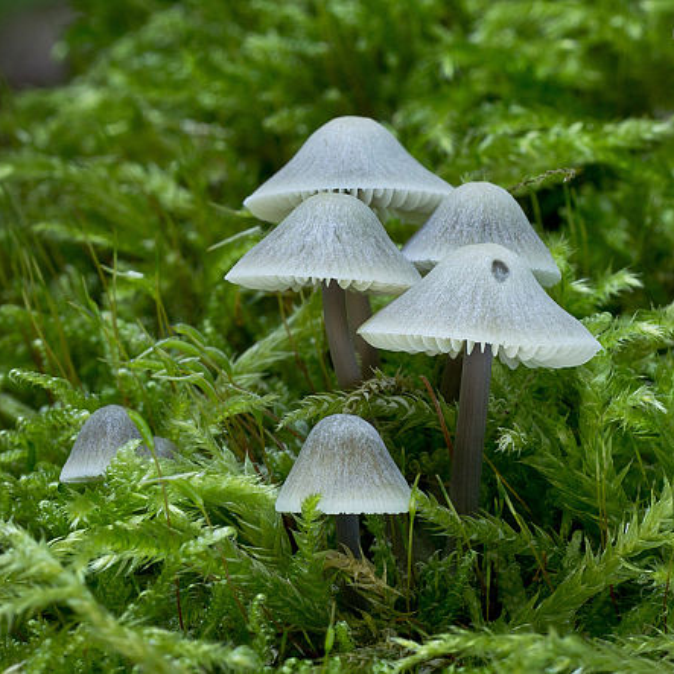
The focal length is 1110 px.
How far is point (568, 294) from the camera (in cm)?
11.3
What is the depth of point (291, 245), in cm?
9.6
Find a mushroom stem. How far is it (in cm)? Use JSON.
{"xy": [470, 429], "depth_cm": 9.6}
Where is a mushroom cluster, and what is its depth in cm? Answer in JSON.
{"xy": [422, 318], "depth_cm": 8.9}
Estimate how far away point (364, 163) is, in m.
0.105
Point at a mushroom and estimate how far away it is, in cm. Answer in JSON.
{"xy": [481, 329], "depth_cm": 8.8}
